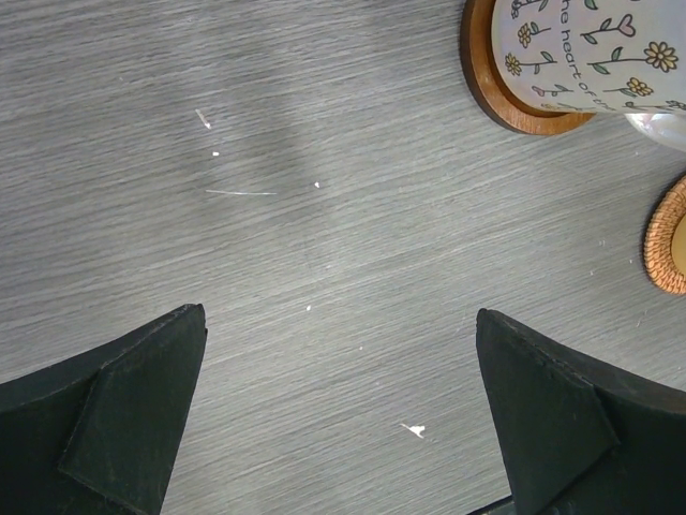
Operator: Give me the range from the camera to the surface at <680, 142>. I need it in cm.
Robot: It's roughly 24.1 centimetres from the lens.
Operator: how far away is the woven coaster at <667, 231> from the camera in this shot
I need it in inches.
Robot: The camera is 12.8 inches from the woven coaster at <667, 231>.
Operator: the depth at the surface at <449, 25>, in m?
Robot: It's 0.251 metres away.
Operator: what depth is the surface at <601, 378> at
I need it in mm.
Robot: Roughly 87 millimetres from the viewpoint.
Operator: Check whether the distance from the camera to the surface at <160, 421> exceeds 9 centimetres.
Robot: yes
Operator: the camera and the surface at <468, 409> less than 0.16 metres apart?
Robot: no
